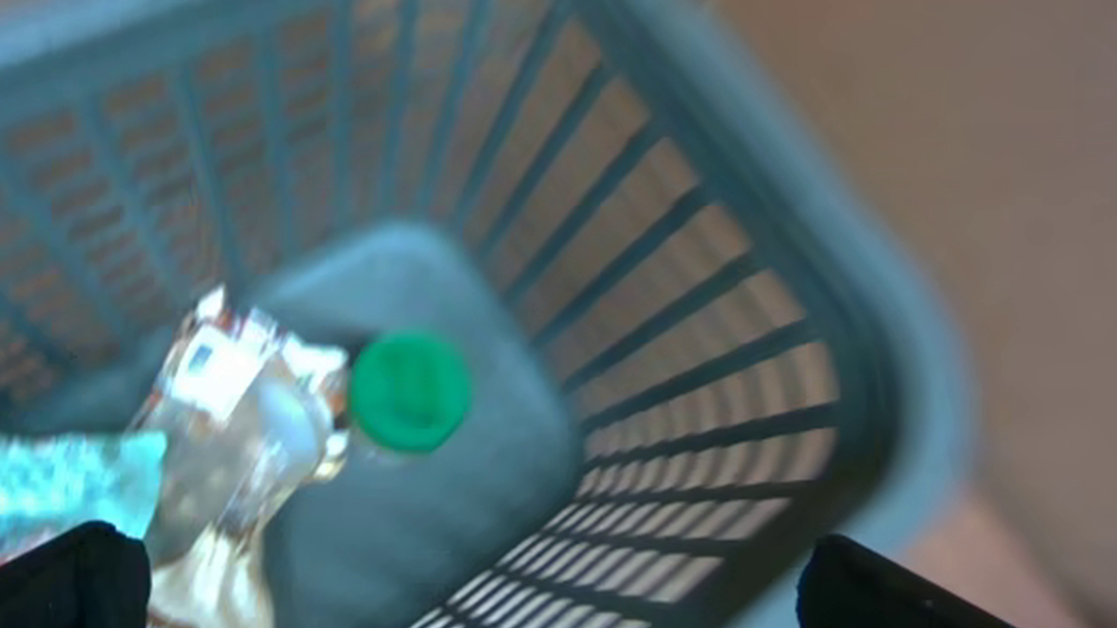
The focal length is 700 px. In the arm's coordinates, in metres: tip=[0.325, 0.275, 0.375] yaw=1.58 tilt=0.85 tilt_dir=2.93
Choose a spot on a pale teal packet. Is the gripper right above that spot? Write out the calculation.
Pale teal packet: pixel (24, 491)
Where the gripper would land: (325, 580)
Offset right in the picture ~ -0.163 m
Offset up in the picture ~ 0.042 m
Picture right, in the arm's axes = (cos(yaw), sin(yaw)) = (cos(1.58), sin(1.58)) = (-0.009, 1.000)
Picture up, in the arm's axes = (-sin(yaw), cos(yaw)) = (-1.000, -0.009)
Move = offset right * picture right + offset up * picture up = -0.163 * (-0.009, 1.000) + 0.042 * (-1.000, -0.009) = (-0.041, -0.163) m
Target = tip + move = (0.325, 0.275) + (-0.041, -0.163) = (0.284, 0.112) m
Distance to move = sqrt((-0.041)**2 + (-0.163)**2) = 0.168 m
Lined up (within 0.02 m)? 0.168 >= 0.02, so no
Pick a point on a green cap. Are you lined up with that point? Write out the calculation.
Green cap: pixel (412, 393)
Where the gripper would land: (325, 580)
Offset right in the picture ~ 0.037 m
Offset up in the picture ~ 0.098 m
Picture right, in the arm's axes = (cos(yaw), sin(yaw)) = (cos(1.58), sin(1.58)) = (-0.009, 1.000)
Picture up, in the arm's axes = (-sin(yaw), cos(yaw)) = (-1.000, -0.009)
Move = offset right * picture right + offset up * picture up = 0.037 * (-0.009, 1.000) + 0.098 * (-1.000, -0.009) = (-0.098, 0.036) m
Target = tip + move = (0.325, 0.275) + (-0.098, 0.036) = (0.227, 0.311) m
Distance to move = sqrt((-0.098)**2 + 0.036**2) = 0.104 m
Lined up (within 0.02 m)? 0.104 >= 0.02, so no
